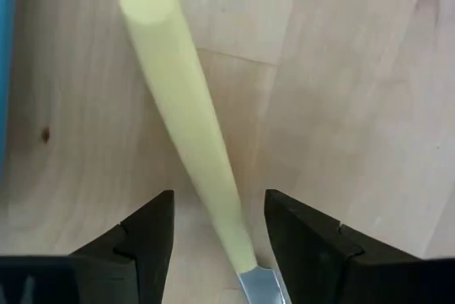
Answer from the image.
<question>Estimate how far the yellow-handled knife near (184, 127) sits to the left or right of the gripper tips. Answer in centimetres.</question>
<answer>Left by 1.4 cm</answer>
